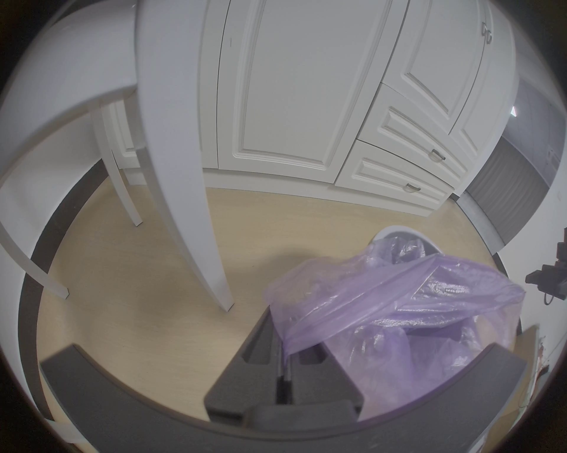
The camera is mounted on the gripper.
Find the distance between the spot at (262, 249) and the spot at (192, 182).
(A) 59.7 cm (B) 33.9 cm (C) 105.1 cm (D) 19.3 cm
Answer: B
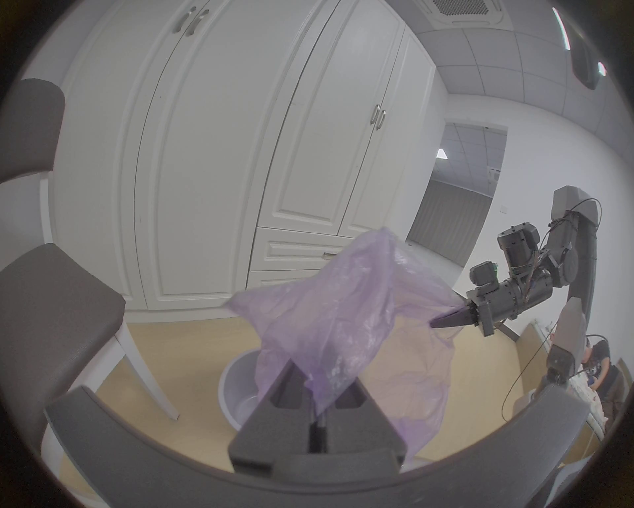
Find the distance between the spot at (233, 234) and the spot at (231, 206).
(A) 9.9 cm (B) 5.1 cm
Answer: A
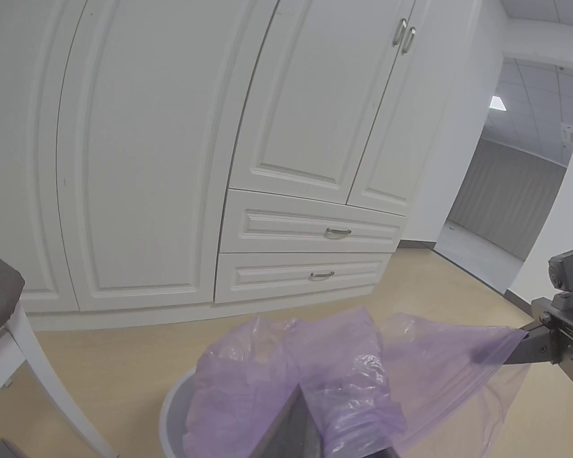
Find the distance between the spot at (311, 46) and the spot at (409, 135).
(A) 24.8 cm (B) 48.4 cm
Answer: B
